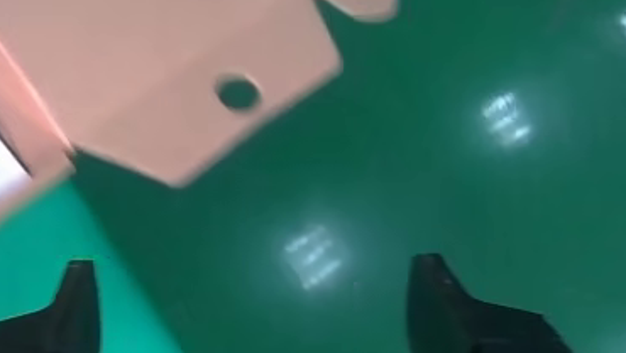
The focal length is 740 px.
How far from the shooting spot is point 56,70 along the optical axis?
34.6cm

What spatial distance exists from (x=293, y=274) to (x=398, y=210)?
10.0cm

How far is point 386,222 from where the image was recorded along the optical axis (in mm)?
499

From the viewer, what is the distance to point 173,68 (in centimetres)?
38.1

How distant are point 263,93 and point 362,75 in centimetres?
13.9

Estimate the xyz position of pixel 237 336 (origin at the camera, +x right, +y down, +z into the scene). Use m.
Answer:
(-0.043, 0.091, 0.410)

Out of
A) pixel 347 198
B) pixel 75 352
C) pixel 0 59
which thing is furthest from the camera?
pixel 347 198

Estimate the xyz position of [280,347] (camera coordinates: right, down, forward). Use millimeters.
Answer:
(-19, 99, 423)

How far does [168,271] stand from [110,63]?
11.6cm

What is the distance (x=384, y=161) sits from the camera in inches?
20.35

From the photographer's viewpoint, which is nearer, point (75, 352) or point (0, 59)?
point (75, 352)

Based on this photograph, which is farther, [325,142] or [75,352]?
[325,142]

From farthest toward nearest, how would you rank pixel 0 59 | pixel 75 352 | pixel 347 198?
pixel 347 198 > pixel 0 59 > pixel 75 352

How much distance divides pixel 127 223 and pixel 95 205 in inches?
0.80

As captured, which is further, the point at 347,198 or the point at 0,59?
the point at 347,198

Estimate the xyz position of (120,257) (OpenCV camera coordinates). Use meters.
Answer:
(-0.103, 0.043, 0.385)

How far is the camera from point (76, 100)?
0.347 meters

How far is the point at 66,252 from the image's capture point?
36.9 cm

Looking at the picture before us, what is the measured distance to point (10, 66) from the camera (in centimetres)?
33.8

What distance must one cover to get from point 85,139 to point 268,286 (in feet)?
0.477

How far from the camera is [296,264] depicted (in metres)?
0.449

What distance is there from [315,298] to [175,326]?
96 mm

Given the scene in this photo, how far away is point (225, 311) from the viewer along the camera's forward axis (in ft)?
1.348
